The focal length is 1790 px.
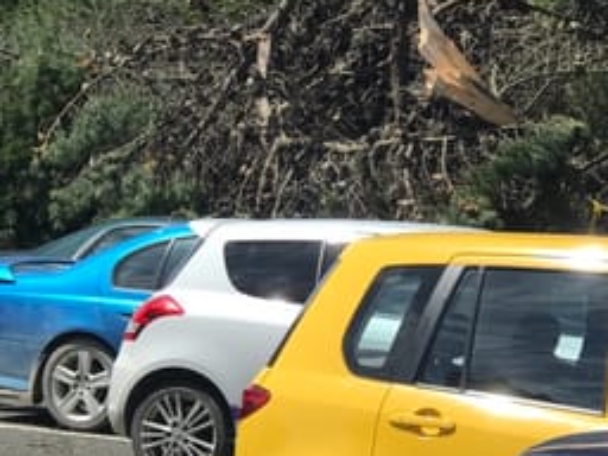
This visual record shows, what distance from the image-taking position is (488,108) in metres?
14.9

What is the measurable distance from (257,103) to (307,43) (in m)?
0.78

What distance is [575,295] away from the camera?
5695 millimetres

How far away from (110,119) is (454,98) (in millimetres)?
3486

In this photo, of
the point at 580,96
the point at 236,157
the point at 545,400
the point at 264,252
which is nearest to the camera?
the point at 545,400

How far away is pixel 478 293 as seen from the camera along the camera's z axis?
5939mm

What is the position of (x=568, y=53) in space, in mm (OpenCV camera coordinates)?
(2246, -1481, 15198)

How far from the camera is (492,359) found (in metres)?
5.82

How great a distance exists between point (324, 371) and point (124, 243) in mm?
6340

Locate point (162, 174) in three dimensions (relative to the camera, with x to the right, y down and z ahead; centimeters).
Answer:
(-127, -48, 1625)

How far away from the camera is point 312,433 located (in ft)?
20.0

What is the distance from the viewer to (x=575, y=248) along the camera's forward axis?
19.1 ft

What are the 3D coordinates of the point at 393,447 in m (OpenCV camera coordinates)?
(0.29, 0.72, 5.88)

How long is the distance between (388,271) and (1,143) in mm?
12066

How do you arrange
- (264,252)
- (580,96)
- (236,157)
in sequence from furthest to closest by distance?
1. (236,157)
2. (580,96)
3. (264,252)

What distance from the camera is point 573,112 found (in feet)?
46.5

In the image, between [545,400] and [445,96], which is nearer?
[545,400]

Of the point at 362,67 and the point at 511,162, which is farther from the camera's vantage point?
the point at 362,67

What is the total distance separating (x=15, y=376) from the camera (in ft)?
41.5

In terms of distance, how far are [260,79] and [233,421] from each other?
261 inches

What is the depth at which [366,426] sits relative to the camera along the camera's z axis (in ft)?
19.6

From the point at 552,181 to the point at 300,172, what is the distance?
2861mm

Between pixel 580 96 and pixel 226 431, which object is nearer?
pixel 226 431
